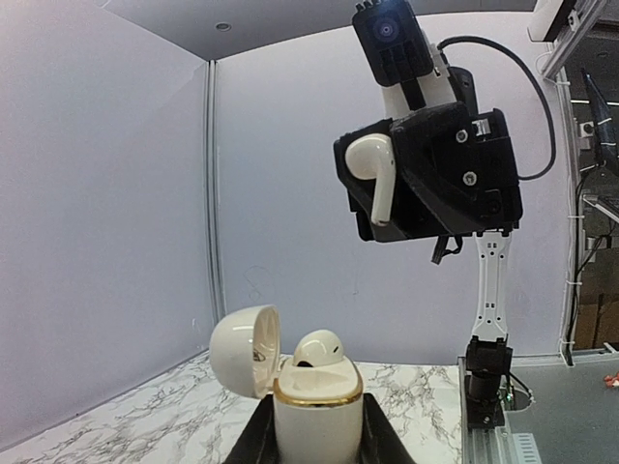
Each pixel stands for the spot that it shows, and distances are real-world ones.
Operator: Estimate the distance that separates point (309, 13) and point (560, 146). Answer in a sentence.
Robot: The direct distance between point (309, 13) and point (560, 146) works out to 198.8 cm.
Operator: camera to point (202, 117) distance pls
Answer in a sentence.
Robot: Relative to the camera, point (202, 117) sits at a depth of 96.5 cm.
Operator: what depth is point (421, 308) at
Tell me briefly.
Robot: From the lens, point (421, 308) is about 78.5 cm away.
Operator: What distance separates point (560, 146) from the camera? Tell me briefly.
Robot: The scene depth at point (560, 146) is 61.7 cm.
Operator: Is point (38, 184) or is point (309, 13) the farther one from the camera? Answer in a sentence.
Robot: From the camera's viewpoint, the farther of point (38, 184) and point (309, 13) is point (309, 13).
